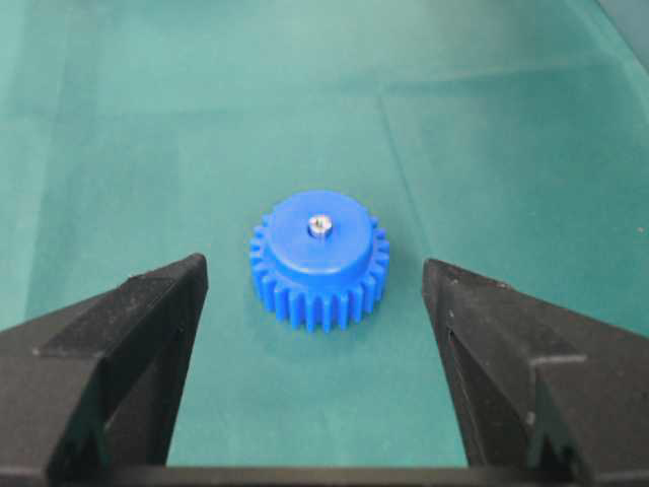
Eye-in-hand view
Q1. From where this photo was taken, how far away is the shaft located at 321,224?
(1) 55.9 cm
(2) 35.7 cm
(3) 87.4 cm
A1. (2) 35.7 cm

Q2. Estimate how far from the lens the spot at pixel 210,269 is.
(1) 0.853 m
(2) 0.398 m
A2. (2) 0.398 m

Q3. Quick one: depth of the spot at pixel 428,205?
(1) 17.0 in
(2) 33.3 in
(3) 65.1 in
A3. (1) 17.0 in

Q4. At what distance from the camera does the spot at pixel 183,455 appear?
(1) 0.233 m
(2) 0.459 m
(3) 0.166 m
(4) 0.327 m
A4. (4) 0.327 m

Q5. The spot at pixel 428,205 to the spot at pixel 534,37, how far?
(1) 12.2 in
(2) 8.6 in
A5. (2) 8.6 in

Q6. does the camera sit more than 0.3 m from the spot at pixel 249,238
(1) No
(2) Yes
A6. (2) Yes

